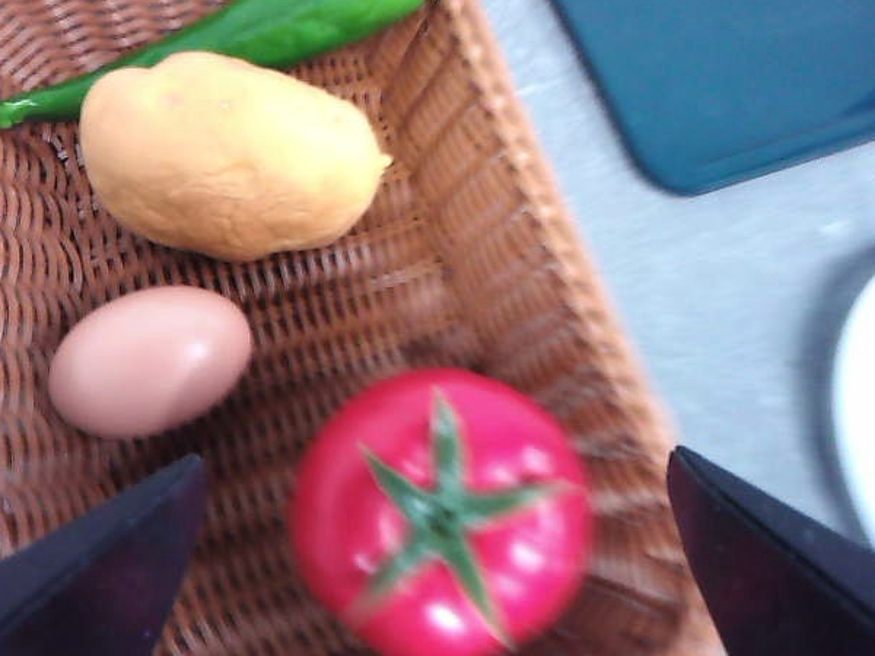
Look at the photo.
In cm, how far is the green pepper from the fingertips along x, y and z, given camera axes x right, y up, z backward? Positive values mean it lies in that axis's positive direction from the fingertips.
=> (-6.0, 13.3, -11.6)
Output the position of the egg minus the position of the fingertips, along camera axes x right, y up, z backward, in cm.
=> (-8.8, 1.4, -7.6)
